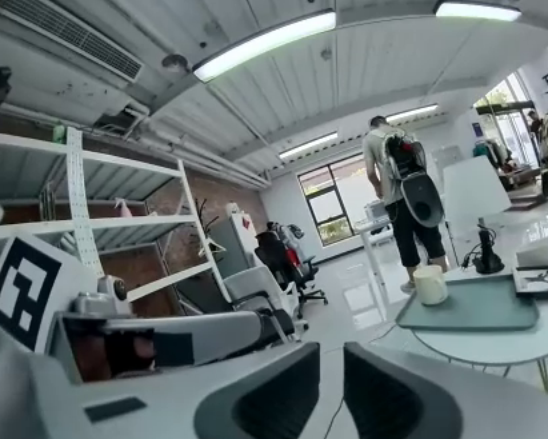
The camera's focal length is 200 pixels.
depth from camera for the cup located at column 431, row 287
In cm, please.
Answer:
39.1 centimeters.
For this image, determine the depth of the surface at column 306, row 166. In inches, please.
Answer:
196.9 inches.
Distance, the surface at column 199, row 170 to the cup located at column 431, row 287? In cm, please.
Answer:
362.0 centimeters.
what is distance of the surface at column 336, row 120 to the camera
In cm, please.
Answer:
344.1 centimeters.
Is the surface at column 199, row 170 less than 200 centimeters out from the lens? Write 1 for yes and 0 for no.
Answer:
0
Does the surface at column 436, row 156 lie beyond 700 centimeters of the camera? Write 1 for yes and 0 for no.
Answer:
0
